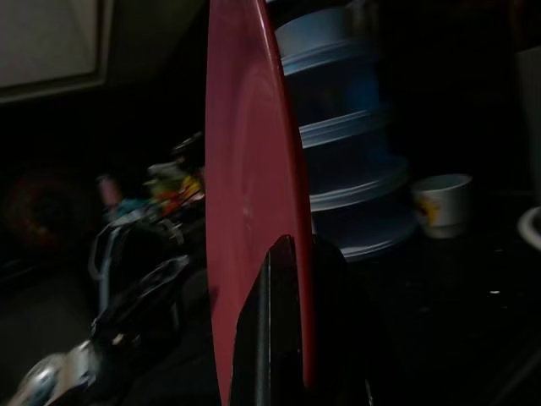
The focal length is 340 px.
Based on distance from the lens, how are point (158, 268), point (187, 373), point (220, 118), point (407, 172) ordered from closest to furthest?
point (220, 118), point (158, 268), point (187, 373), point (407, 172)

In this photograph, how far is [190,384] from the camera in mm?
375

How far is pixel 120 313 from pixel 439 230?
459 mm

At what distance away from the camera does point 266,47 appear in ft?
0.241

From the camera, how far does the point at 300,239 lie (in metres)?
0.071

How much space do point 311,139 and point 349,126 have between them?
0.055 metres

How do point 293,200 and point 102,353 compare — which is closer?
point 293,200

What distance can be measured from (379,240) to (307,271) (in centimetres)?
48.9

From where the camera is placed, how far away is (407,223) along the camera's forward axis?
1.774ft

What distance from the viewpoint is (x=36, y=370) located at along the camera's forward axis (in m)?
0.295

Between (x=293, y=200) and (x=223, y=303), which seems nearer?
(x=293, y=200)

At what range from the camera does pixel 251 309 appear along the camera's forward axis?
0.072m

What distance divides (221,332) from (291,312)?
15.3 cm

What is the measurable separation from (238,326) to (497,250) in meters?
0.493

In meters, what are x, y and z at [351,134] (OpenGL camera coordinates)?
(0.108, 0.083, -0.479)

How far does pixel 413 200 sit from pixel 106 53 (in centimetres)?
93.7

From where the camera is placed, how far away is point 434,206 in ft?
1.681

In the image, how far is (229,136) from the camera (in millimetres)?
184

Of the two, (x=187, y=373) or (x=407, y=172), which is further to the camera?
(x=407, y=172)

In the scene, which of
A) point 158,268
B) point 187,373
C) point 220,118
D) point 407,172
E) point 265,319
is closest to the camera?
point 265,319

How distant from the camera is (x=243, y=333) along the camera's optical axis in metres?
0.069

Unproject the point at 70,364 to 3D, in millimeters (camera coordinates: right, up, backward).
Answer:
(-161, -135, -270)

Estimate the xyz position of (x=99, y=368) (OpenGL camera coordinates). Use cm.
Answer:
(-12.6, -12.5, -24.5)
